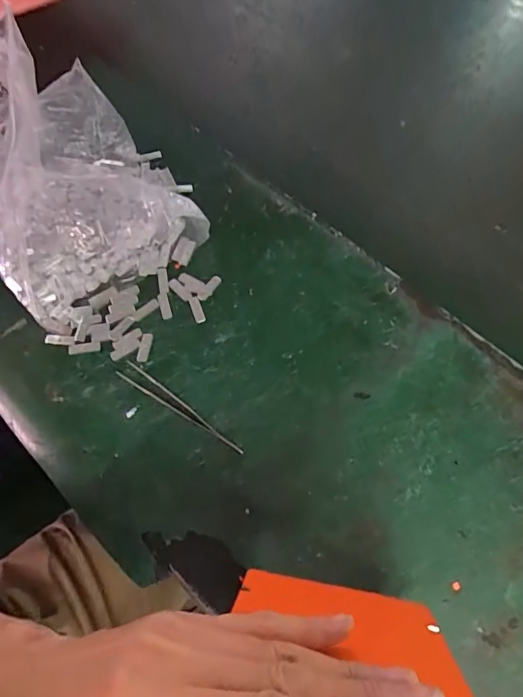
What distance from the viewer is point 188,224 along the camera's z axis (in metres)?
0.41

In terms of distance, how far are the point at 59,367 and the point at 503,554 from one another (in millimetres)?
346

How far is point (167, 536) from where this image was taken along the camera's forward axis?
0.32m

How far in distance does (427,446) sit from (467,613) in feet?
0.35

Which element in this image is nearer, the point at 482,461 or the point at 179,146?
the point at 482,461

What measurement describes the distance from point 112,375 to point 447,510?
264 millimetres

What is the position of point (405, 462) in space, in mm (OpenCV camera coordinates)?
(103, 81, 336)

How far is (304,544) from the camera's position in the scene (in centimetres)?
31.6

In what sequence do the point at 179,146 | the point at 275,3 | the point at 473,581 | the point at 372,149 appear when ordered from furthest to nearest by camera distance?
the point at 372,149
the point at 179,146
the point at 275,3
the point at 473,581

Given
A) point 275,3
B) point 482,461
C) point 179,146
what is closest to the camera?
point 482,461

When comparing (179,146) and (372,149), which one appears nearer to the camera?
(179,146)

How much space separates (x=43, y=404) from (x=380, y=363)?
264mm

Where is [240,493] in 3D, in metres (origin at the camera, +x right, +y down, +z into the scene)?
(-0.014, 0.101, 0.330)

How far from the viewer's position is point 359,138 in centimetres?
90.9

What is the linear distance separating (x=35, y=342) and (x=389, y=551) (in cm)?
31.1

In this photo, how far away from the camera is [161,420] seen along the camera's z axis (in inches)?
13.98

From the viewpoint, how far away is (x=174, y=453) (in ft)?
1.13

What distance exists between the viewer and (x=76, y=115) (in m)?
0.41

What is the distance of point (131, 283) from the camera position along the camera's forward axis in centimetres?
40.5

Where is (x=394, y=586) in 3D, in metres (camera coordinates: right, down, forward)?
(0.085, 0.153, 0.302)

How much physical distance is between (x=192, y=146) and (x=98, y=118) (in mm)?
382

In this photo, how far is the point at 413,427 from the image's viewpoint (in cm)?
34.5

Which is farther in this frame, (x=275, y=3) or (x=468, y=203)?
(x=468, y=203)
